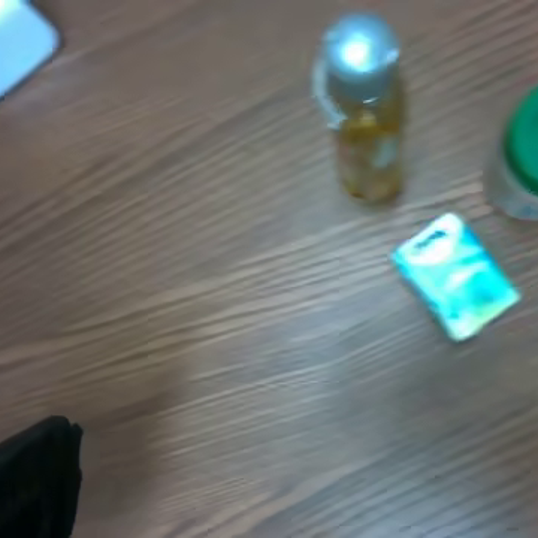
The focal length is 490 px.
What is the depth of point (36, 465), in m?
0.081
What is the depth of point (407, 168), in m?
0.360
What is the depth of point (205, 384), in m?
0.356
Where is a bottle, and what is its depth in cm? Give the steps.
Pixel: (362, 111)
Edge pixels: (323, 113), (403, 104)
Apparent size = √((403 - 323)² + (113 - 104)²) = 81 px
Real size ≈ 4.0 cm
Depth = focal length × real size / apparent size = 490 × 4.0 / 81 = 24.2 cm
